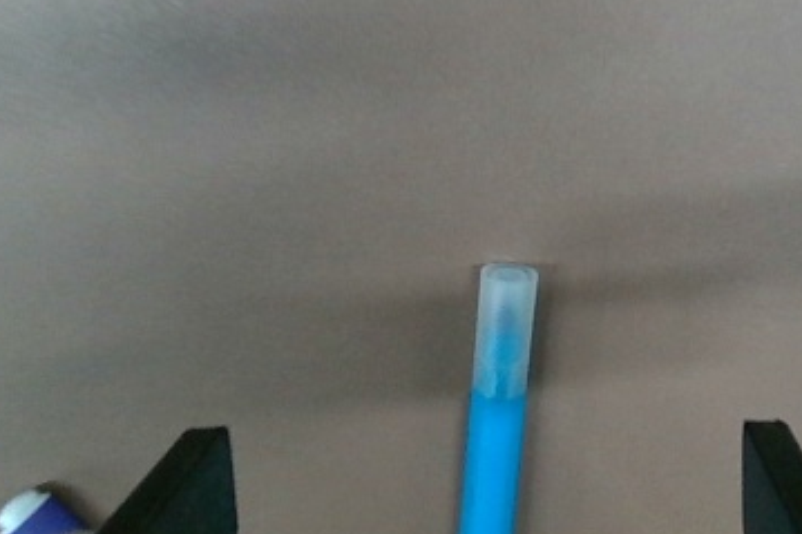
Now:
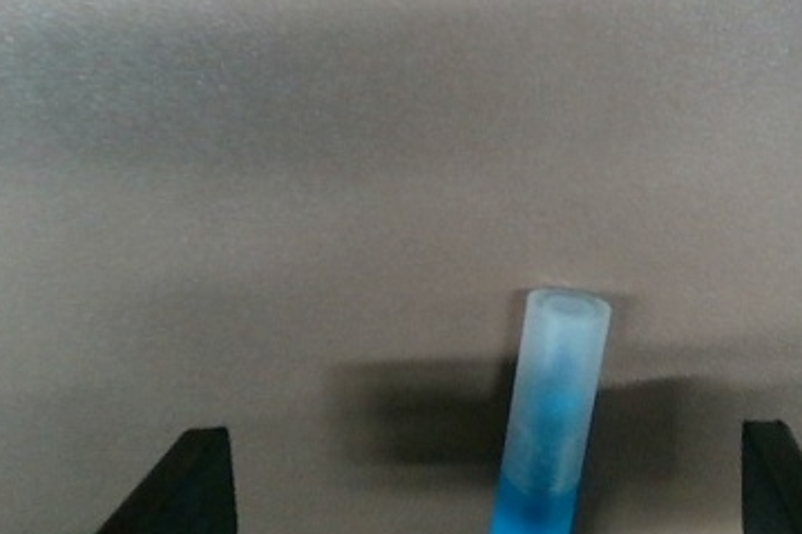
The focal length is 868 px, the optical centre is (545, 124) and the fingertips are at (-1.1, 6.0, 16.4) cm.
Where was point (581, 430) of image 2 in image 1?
[524, 358]
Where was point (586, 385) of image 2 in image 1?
[525, 326]
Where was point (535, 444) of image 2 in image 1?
[491, 369]
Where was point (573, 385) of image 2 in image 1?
[516, 326]
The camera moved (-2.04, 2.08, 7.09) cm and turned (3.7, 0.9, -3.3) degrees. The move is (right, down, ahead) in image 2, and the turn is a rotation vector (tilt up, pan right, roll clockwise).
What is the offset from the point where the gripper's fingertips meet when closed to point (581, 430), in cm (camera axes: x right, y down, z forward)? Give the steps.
Match in image 1: (524, 358)
Lens distortion: small
Corrected for the turn = (524, 358) rotated by (-3.7, -0.9, 3.3) degrees = (494, 417)
Disparity in x = 494 - 581 = -87 px
Pixels from centre = 494 - 545 = -51 px
Depth = (focal length * move right - pixels from centre * move ahead) / disparity = (868 * (-2.04) - (-51) * 7.09) / (-87) = (-1770.72 - (-361.59)) / (-87) = -1409.13 / (-87) = 16.2 cm
Right of the camera = (x - centre x) * depth / focal length = (581 - 545) * 16.2 / 868 = 0.7 cm
Down from the camera = (y - centre y) * depth / focal length = (430 - 124) * 16.2 / 868 = 5.7 cm
From the fingertips = (right, down, depth) - fingertips = (0.7, 5.7, 16.2) - (-1.1, 6.0, 16.4) = (1.8, -0.3, -0.2) cm
If I closed now, would that point be between the fingertips? yes
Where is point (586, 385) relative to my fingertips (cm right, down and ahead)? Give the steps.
Match in image 1: (525, 326)
Lens distortion: small
Corrected for the turn = (525, 326) rotated by (-3.7, -0.9, 3.3) degrees = (497, 384)
Disparity in x = 497 - 586 = -89 px
Pixels from centre = 497 - 545 = -48 px
Depth = (focal length * move right - pixels from centre * move ahead) / disparity = (868 * (-2.04) - (-48) * 7.09) / (-89) = (-1770.72 - (-340.32)) / (-89) = -1430.4 / (-89) = 16.1 cm
Right of the camera = (x - centre x) * depth / focal length = (586 - 545) * 16.1 / 868 = 0.8 cm
Down from the camera = (y - centre y) * depth / focal length = (385 - 124) * 16.1 / 868 = 4.8 cm
From the fingertips = (right, down, depth) - fingertips = (0.8, 4.8, 16.1) - (-1.1, 6.0, 16.4) = (1.9, -1.2, -0.3) cm
If I closed now, would that point be between the fingertips? maybe
